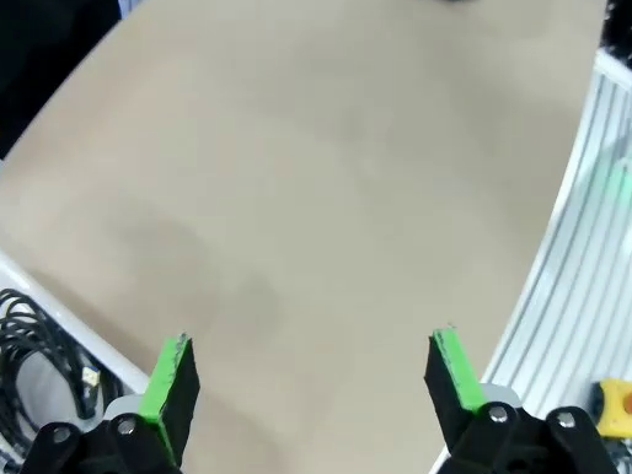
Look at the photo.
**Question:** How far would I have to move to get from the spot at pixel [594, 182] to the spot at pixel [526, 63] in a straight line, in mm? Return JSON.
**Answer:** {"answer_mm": 253}

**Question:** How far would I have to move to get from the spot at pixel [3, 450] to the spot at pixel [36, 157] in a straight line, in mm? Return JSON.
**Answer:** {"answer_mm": 344}

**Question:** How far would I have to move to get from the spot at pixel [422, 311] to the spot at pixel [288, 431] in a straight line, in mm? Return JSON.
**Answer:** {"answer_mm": 173}

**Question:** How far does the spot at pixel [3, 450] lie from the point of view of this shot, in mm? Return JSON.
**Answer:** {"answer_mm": 351}

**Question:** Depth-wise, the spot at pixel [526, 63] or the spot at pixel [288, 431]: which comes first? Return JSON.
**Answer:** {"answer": "spot at pixel [288, 431]"}

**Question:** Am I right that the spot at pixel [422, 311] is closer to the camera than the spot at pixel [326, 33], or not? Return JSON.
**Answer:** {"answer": true}

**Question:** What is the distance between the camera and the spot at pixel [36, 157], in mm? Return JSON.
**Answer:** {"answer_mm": 462}

